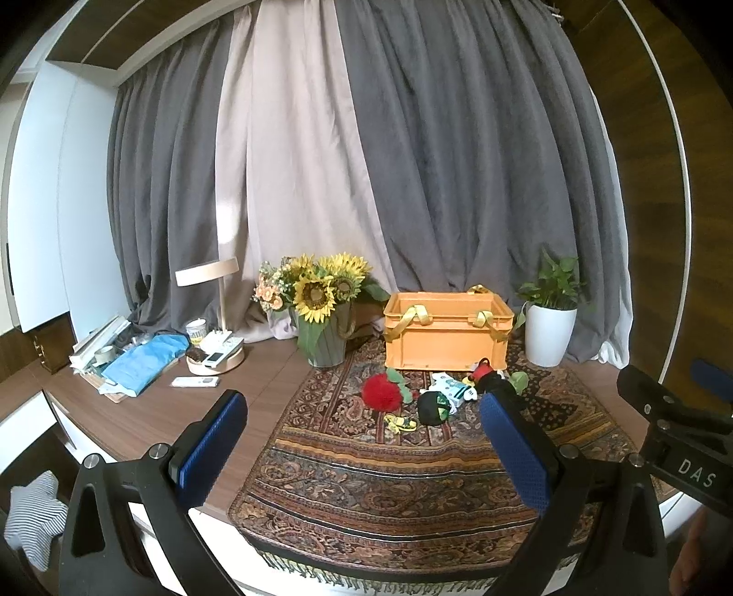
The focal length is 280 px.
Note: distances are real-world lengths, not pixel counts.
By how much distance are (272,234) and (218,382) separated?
0.429 metres

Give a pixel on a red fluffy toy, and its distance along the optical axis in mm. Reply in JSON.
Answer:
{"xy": [383, 391], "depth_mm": 506}

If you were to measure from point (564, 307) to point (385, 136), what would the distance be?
622 millimetres

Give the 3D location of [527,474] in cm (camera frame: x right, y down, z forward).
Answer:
(4.9, 4.9, 6.4)

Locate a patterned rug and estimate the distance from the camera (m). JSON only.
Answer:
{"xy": [390, 468], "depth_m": 0.379}

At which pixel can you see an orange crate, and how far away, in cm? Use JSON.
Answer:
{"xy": [447, 333], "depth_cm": 60.7}

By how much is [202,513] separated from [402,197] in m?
0.783

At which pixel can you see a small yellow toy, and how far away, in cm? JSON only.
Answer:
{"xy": [400, 423], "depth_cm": 45.8}

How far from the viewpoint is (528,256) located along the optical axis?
2.200 feet

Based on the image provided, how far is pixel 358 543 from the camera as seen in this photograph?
0.256 meters

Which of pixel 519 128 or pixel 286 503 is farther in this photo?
pixel 519 128

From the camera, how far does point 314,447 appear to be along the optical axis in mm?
432

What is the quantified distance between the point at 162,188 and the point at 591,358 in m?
1.427

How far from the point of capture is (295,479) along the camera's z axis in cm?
36.1

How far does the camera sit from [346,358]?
0.740 meters

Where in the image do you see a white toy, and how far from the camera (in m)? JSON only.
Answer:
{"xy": [451, 385], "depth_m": 0.531}

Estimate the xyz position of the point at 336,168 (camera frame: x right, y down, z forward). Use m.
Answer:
(-0.068, -0.374, 0.672)

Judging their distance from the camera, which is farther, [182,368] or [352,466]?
[182,368]

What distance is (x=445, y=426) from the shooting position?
45.2 centimetres

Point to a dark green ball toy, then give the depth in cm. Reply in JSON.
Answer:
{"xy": [433, 407], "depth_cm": 44.4}

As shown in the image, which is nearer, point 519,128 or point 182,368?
point 519,128

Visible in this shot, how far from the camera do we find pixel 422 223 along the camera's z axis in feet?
2.242

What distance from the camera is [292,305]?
588 mm
